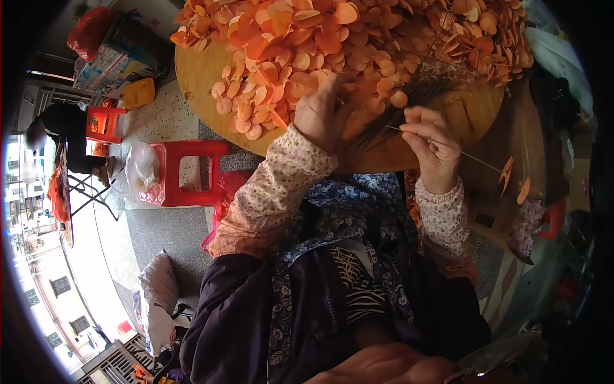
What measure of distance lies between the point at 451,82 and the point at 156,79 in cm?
195.4

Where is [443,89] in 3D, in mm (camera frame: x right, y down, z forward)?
(259, -185, 269)

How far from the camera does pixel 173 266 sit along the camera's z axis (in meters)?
1.24

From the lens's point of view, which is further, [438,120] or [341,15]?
[341,15]

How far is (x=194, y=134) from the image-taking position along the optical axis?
1.14 metres

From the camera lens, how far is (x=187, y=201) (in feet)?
2.51

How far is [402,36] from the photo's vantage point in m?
0.27

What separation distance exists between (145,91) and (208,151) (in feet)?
3.44

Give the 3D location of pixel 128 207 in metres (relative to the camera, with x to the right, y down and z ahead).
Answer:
(-1.745, 0.194, 1.317)

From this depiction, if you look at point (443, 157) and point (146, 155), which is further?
point (146, 155)

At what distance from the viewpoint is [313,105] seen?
0.21 m

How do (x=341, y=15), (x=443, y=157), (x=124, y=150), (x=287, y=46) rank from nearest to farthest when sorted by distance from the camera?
(x=443, y=157), (x=341, y=15), (x=287, y=46), (x=124, y=150)

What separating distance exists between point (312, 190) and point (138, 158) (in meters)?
0.75

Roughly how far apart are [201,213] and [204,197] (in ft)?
1.29

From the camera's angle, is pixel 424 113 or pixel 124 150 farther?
pixel 124 150

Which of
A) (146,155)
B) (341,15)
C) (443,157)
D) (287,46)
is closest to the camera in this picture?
(443,157)

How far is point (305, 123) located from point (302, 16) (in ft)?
0.63

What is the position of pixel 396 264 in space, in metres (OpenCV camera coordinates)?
(0.121, 0.104, 0.230)

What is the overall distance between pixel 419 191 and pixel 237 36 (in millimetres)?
439

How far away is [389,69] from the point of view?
0.894 ft

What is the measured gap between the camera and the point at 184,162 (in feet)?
3.85

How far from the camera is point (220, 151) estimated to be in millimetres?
1015

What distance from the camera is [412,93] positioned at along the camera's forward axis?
28.0cm
